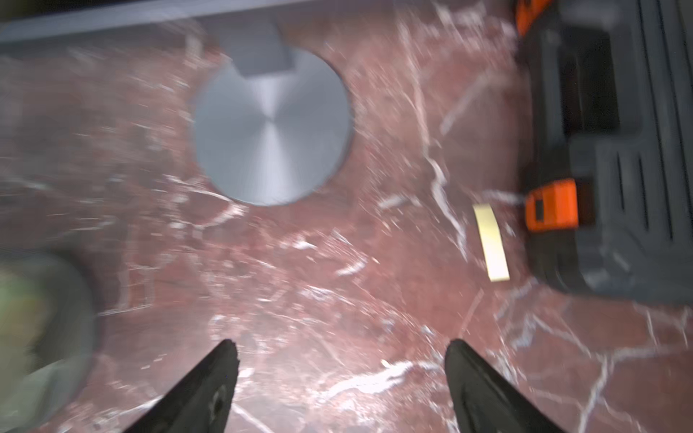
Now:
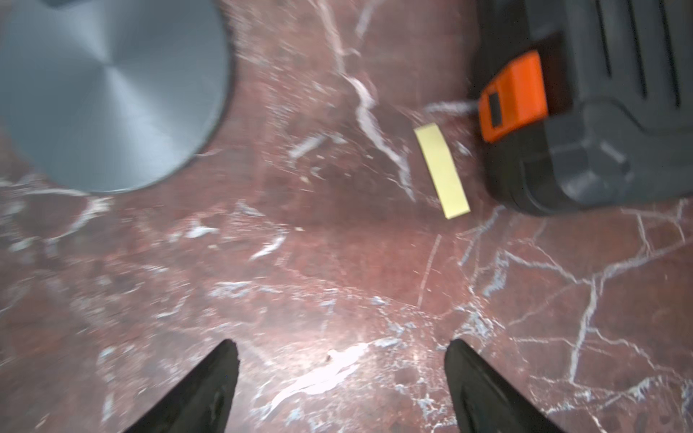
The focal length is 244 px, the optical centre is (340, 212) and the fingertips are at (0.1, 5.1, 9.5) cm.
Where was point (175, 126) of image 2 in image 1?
[304, 169]
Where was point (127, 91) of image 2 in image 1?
[278, 139]
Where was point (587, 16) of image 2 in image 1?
[610, 170]
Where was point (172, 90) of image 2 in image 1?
[308, 145]
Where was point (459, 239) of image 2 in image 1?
[497, 297]
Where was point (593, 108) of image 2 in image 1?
[609, 229]
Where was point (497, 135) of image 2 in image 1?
[538, 228]
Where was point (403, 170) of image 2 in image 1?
[461, 235]
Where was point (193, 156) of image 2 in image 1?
[311, 191]
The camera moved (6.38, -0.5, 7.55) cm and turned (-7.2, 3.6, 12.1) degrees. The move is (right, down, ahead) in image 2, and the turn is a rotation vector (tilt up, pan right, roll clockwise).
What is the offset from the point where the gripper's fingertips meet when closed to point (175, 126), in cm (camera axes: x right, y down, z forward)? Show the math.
Match in image 1: (304, 169)
Lens distortion: small
Without the rotation = (304, 169) rotated by (7.2, -3.6, -12.1) degrees = (275, 147)
Parallax in x = 275 - 175 = 100 px
Pixels from centre = 275 - 340 = -65 px
Depth = (focal length · move right - pixels from centre · move ahead) / parallax = (244 · 6.38 - (-65) · 7.55) / 100 = (1556.72 - (-490.75)) / 100 = 2047.47 / 100 = 20.5 cm
Right of the camera ≈ -13.9 cm
Down from the camera ≈ -6.7 cm
Offset = (right, down, depth) - fingertips = (-13.9, -6.7, 20.5) - (0.1, 5.1, 9.5) = (-14.0, -11.8, 11.0) cm
Between the fingers? no
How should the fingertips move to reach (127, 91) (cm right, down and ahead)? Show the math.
Match in image 1: (278, 139)
Lens distortion: small
Without the rotation = (278, 139) rotated by (7.2, -3.6, -12.1) degrees = (240, 120)
Parallax in x = 240 - 127 = 113 px
Pixels from centre = 240 - 340 = -100 px
Depth = (focal length · move right - pixels from centre · move ahead) / parallax = (244 · 6.38 - (-100) · 7.55) / 113 = (1556.72 - (-755)) / 113 = 2311.72 / 113 = 20.5 cm
Right of the camera ≈ -18.0 cm
Down from the camera ≈ -9.5 cm
Offset = (right, down, depth) - fingertips = (-18.0, -9.5, 20.5) - (0.1, 5.1, 9.5) = (-18.1, -14.6, 11.0) cm
Between the fingers? no
